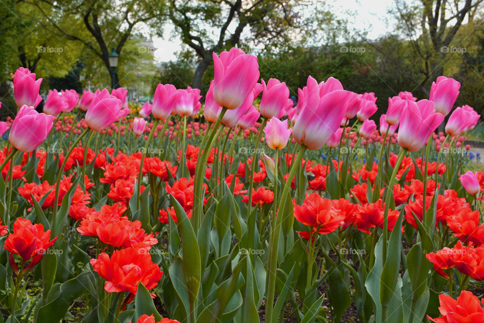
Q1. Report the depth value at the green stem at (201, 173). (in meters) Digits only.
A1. 0.856

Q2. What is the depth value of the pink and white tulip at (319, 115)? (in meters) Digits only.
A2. 0.761

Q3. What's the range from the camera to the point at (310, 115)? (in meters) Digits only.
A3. 0.765

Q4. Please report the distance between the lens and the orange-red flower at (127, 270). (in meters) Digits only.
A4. 0.819

